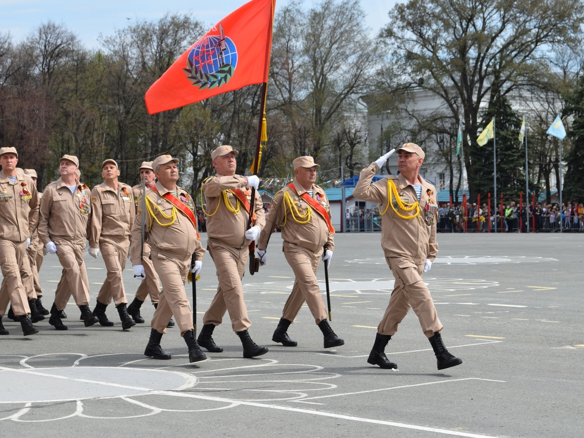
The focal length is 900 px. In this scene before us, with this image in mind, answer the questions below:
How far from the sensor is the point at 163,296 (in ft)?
28.2

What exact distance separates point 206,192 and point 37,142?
42.7 m

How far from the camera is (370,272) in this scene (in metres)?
19.5

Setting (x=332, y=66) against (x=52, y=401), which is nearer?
(x=52, y=401)

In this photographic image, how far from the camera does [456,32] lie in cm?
5202

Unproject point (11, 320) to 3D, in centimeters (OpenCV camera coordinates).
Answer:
(-371, 135, 1200)

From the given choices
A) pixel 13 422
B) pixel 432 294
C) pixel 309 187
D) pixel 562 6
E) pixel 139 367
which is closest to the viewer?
pixel 13 422

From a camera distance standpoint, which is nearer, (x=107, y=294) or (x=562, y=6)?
(x=107, y=294)

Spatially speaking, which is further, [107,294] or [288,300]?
[107,294]

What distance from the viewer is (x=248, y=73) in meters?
9.79

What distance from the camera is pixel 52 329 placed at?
36.4ft

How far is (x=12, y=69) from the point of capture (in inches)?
2049

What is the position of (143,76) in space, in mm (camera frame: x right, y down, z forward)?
(-8375, -8015, 51070)

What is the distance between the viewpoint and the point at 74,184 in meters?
11.6

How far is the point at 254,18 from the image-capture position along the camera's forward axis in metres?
10.00

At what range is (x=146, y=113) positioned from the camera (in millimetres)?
51944

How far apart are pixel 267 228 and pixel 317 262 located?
2.07ft

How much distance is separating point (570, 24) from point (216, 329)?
44.8 m

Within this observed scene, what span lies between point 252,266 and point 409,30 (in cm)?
4574

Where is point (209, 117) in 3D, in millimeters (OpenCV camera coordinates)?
(-4765, -5913, 52621)

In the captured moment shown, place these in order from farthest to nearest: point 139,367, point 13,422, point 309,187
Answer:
point 309,187 → point 139,367 → point 13,422

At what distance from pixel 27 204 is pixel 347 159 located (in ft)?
199

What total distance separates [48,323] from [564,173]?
56.7 m
